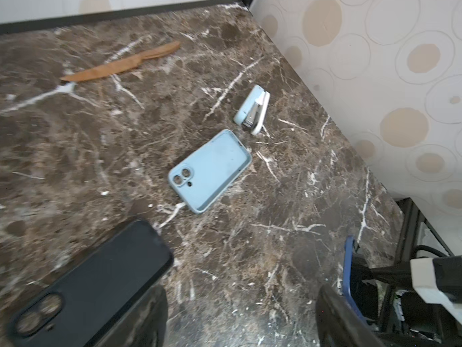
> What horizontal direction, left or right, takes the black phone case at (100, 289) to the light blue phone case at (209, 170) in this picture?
right
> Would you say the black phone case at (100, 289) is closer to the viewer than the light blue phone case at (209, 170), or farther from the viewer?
closer
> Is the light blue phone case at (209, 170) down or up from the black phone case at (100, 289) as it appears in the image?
up
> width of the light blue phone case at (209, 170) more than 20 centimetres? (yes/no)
no
